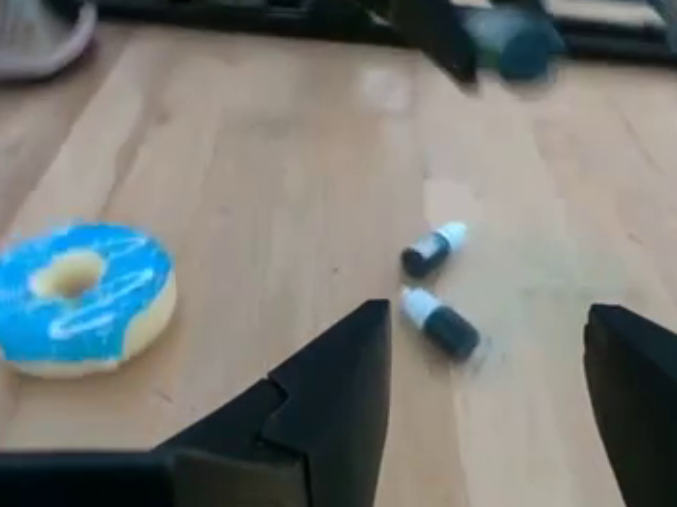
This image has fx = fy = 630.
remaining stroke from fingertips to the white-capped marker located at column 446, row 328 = 0.170 m
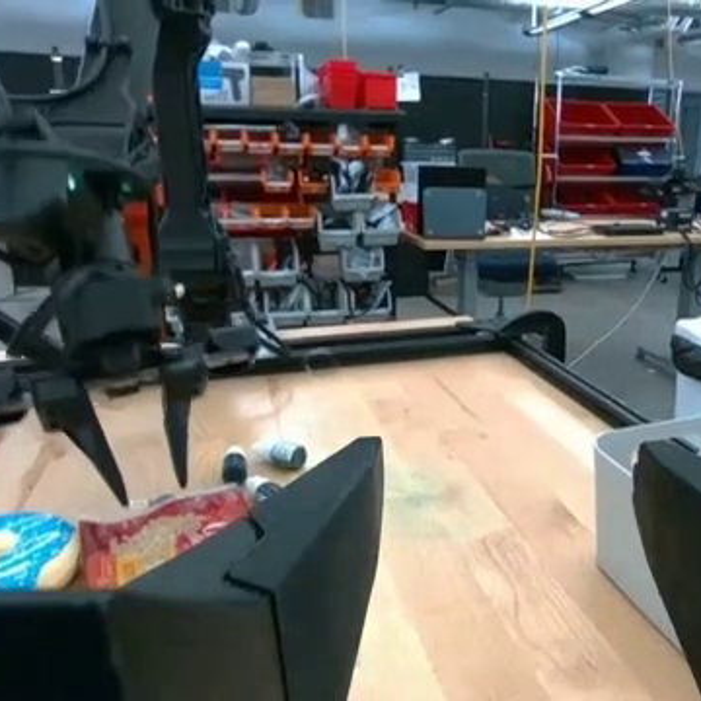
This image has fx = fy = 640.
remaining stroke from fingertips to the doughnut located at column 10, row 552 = 0.195 m
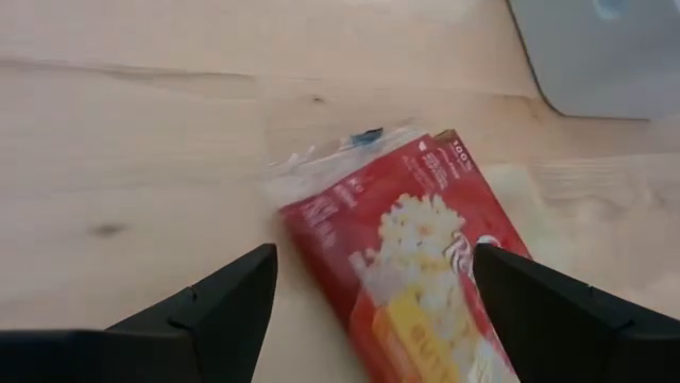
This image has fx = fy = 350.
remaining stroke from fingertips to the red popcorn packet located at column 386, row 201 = 0.037 m
